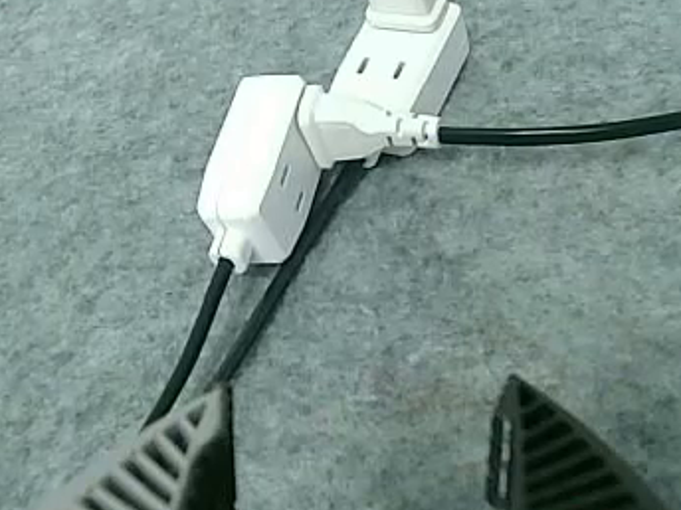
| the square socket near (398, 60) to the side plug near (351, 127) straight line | 1.4in |
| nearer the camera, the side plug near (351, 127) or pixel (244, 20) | The side plug near (351, 127) |
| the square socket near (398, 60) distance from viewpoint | 10.6in |
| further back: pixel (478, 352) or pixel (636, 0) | Pixel (636, 0) |
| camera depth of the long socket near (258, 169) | 9.4in |
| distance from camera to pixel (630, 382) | 8.2in |
